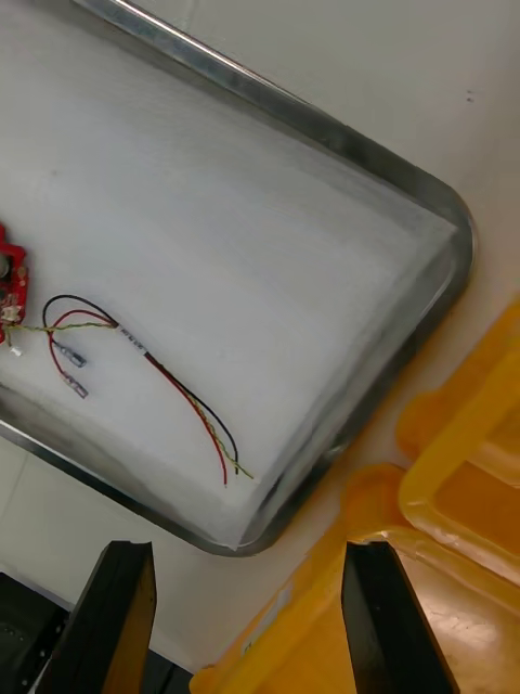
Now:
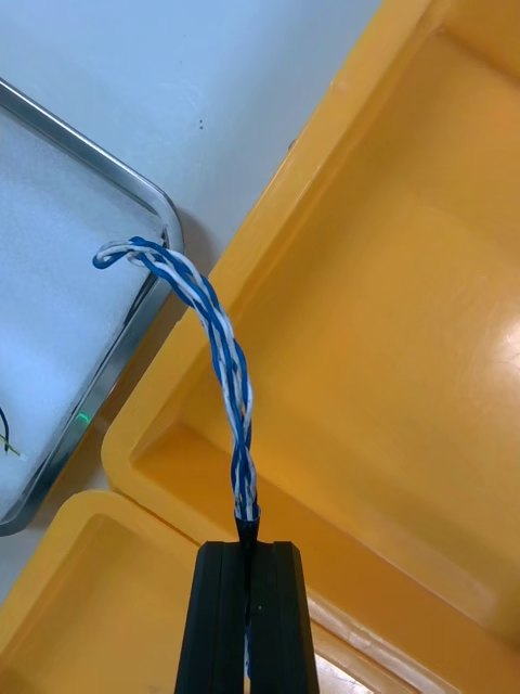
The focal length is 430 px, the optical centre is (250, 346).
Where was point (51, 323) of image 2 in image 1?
[284, 341]
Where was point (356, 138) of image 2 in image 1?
out of view
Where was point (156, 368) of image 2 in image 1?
[480, 402]
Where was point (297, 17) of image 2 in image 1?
out of view
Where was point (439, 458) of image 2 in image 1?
out of view
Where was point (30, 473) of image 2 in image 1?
[261, 494]
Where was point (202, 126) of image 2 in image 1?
[470, 99]
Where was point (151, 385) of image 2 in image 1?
[471, 420]
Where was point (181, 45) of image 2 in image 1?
out of view
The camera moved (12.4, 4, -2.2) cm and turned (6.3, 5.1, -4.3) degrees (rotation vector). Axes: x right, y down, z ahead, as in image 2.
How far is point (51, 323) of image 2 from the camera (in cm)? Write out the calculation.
In image 1: (284, 341)
Lens distortion: small
With the camera's turn undone = (284, 341) rotated by (-6.3, -5.1, 4.3) degrees = (244, 389)
Shift in x = 244 - 51 = 193 px
Pixels from centre = 244 - 250 = -6 px
Depth = (focal length · move right - pixels from centre · move ahead) / shift = (430 · 12.4 - (-6) · (-2.2)) / 193 = (5332 - 13.2) / 193 = 5318.8 / 193 = 27.6 cm
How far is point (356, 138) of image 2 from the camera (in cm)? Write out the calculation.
In image 1: out of view, so can't triangulate
Depth ≈ 23.2 cm
